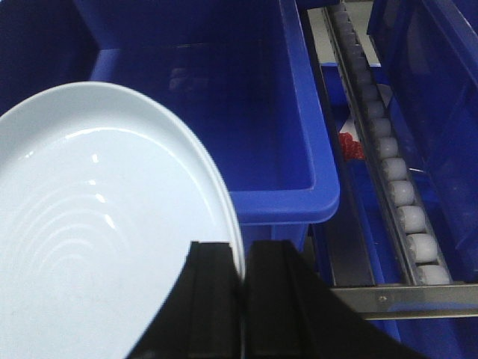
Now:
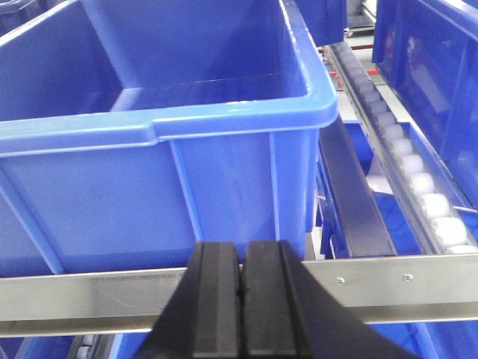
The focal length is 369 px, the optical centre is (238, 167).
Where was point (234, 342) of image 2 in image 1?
on the gripper
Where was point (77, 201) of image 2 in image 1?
hidden
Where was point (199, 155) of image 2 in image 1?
hidden
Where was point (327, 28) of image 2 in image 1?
out of view
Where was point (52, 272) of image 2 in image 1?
hidden
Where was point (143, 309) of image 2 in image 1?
hidden
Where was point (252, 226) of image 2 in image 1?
hidden
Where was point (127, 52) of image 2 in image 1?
[102, 11]
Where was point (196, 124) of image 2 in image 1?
hidden
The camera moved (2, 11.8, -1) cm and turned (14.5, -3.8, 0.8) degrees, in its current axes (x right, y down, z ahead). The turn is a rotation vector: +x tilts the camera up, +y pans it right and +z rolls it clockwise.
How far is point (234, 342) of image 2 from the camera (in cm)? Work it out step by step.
In image 1: it moves with the camera, so can't triangulate
Depth by eye ≈ 7.2 cm
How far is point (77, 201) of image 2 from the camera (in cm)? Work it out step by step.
In image 1: hidden, so can't triangulate
Depth by eye ≈ 28.7 cm
